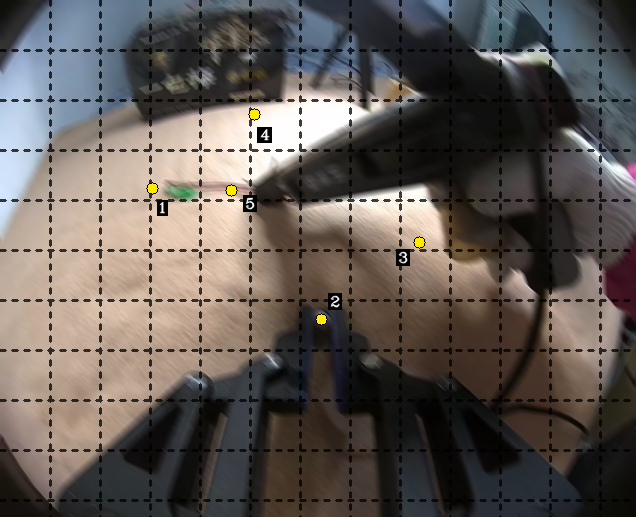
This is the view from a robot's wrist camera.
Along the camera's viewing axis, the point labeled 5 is 17.5 cm out.
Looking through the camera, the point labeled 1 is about 17.1 cm away.
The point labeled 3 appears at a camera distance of 16.3 cm.
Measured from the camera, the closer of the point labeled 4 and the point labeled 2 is the point labeled 2.
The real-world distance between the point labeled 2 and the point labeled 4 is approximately 27.7 cm.
